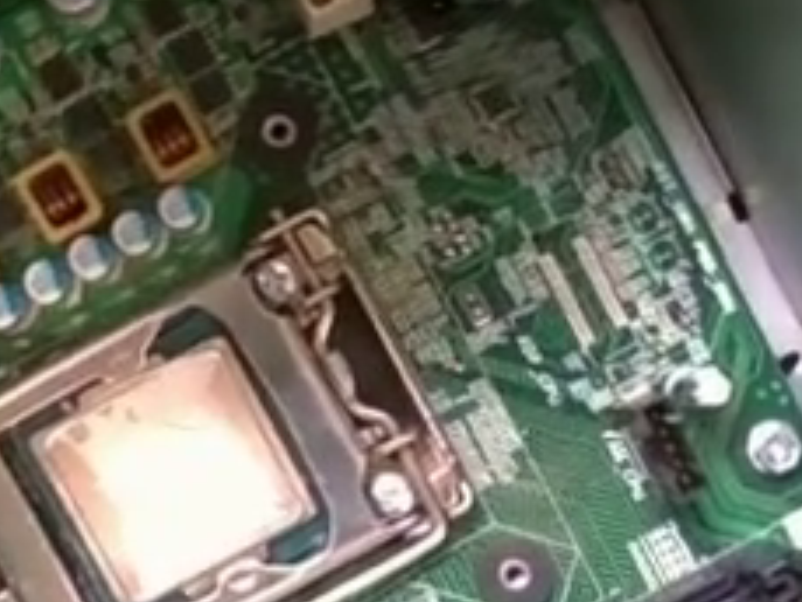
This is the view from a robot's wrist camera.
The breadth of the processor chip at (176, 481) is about 3.2 centimeters.
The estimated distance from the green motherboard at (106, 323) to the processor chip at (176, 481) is 2.6 centimeters.
